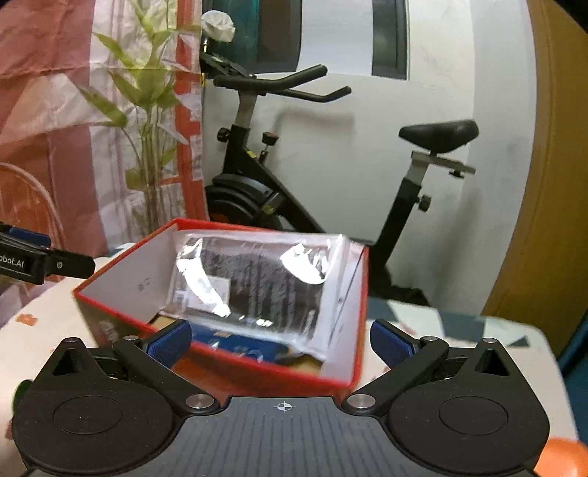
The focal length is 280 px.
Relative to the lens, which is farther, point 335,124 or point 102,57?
point 335,124

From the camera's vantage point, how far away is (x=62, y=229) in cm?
43.4

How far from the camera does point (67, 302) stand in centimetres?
39.4

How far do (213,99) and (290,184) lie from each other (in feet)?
1.704

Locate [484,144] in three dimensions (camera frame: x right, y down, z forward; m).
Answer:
(0.646, -0.359, 0.647)

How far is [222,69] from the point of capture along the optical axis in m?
0.687

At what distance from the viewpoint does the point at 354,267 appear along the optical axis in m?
0.350

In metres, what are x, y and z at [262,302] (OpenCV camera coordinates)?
(-0.026, 0.059, 0.348)

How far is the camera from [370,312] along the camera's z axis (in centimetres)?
43.4

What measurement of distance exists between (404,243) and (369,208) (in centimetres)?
21.4

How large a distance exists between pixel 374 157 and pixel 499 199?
530mm

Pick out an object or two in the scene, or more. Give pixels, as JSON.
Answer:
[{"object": "brown panel", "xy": [544, 220]}]

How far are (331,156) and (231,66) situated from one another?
0.521 m

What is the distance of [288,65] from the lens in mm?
1030

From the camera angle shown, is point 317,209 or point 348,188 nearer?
point 348,188

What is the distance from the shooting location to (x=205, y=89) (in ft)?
3.406

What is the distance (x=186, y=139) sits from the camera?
2.357 ft

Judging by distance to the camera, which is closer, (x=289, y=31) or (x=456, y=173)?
(x=456, y=173)
